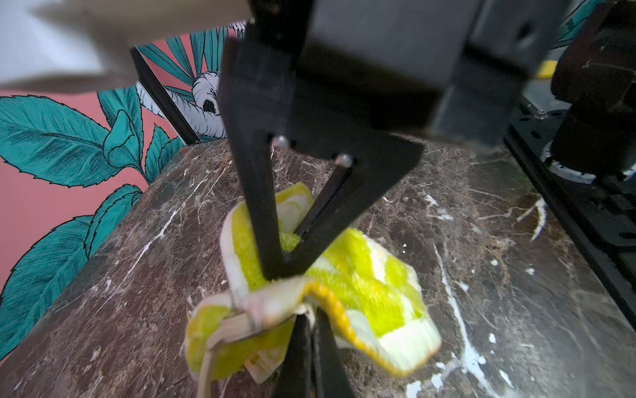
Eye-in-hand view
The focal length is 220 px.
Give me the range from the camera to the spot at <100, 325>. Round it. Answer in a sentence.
The camera is 31 cm from the spot at <100, 325>.
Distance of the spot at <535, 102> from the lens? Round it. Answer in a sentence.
It's roughly 34 cm from the lens.
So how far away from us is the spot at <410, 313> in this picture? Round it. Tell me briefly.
Around 10 cm.
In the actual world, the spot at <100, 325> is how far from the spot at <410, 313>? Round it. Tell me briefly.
Approximately 42 cm.
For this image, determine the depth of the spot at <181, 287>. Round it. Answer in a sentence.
It's about 32 cm away.
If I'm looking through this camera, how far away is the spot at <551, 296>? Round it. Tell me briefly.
Depth: 19 cm.
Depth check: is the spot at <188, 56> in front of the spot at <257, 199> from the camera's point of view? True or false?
False
